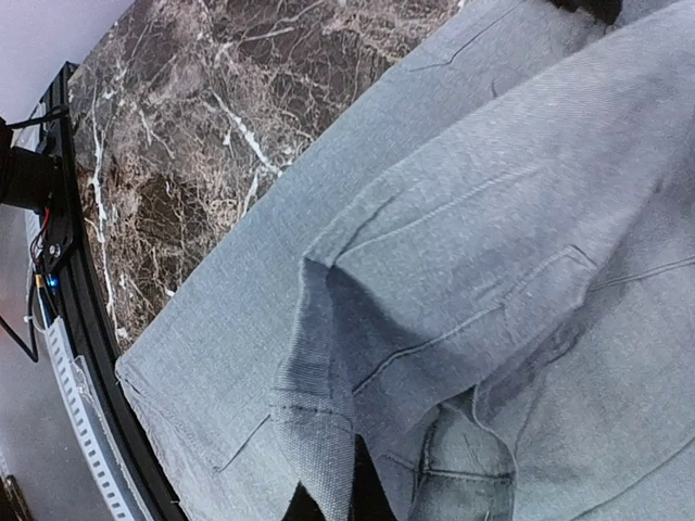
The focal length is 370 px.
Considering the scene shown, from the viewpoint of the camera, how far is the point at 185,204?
0.805 feet

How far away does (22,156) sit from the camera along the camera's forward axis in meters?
0.271

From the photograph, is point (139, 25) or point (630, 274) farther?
point (139, 25)

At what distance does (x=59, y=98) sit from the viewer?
37.0 centimetres

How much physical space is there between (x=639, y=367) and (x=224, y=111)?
29.6 cm

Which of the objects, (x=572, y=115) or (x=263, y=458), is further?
(x=263, y=458)

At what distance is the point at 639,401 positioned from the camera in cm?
13.1

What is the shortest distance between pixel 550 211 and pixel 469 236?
29 millimetres

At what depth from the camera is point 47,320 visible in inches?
12.24

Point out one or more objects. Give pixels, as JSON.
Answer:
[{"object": "sleeve cuff", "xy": [316, 424]}]

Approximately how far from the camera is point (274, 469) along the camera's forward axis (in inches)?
7.76

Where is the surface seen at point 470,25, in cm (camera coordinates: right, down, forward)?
(7.8, -13.9, 17.9)

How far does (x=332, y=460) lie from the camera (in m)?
0.076

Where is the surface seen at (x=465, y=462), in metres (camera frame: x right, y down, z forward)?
(0.062, 0.098, 0.155)

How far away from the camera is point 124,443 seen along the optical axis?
0.254 metres

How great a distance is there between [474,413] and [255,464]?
0.443ft

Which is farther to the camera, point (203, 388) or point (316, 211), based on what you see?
point (203, 388)

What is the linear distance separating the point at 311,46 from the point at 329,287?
176 mm
